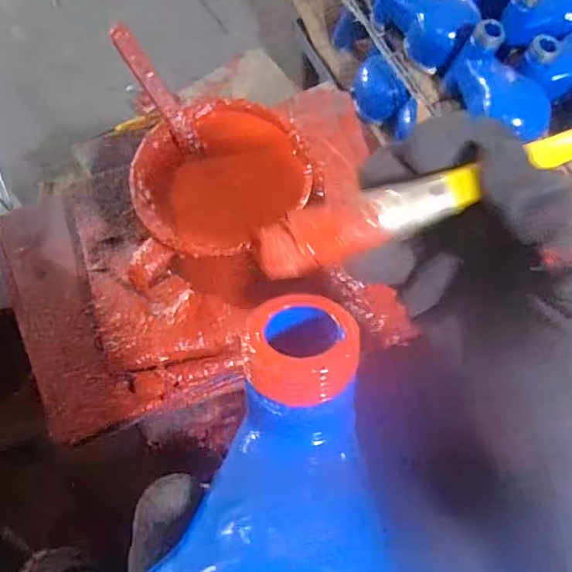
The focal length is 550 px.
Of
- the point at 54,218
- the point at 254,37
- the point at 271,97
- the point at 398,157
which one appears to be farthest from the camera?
the point at 254,37

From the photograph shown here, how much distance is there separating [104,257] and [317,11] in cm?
53.6

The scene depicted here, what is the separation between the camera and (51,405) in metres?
0.469

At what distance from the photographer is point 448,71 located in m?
0.641

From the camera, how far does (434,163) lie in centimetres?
19.3

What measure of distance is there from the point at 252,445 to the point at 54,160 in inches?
32.16

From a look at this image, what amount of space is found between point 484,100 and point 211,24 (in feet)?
1.930

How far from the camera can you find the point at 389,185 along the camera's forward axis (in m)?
0.203

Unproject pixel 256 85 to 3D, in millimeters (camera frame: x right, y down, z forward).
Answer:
(-49, -334, 910)

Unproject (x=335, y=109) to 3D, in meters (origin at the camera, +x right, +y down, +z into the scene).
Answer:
(0.048, -0.174, 0.540)

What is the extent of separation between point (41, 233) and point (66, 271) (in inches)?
2.23

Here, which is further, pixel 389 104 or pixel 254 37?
pixel 254 37

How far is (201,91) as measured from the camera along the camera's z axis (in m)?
0.926

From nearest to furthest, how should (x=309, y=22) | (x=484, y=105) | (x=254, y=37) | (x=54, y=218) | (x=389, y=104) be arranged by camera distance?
1. (x=54, y=218)
2. (x=484, y=105)
3. (x=389, y=104)
4. (x=309, y=22)
5. (x=254, y=37)

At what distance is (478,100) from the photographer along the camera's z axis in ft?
1.989

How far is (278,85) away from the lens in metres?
0.909

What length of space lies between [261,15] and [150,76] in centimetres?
71.3

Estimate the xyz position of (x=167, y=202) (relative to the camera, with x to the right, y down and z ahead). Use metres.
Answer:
(-0.088, -0.062, 0.407)

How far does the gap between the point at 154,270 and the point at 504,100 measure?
1.433 feet

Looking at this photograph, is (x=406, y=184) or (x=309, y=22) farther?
(x=309, y=22)

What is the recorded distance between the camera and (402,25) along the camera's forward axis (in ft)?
2.179

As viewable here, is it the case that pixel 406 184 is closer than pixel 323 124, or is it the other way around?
pixel 406 184

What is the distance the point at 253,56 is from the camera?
3.063 feet
